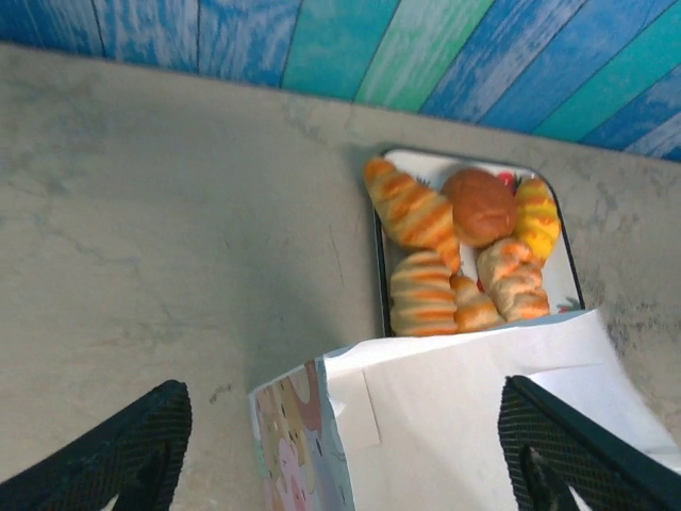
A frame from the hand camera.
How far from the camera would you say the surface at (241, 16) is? 0.414 meters
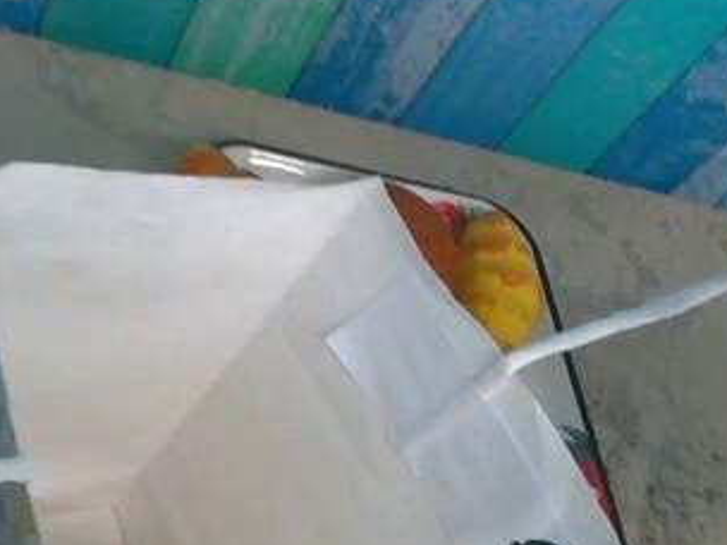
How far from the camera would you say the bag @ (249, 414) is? 0.322 meters
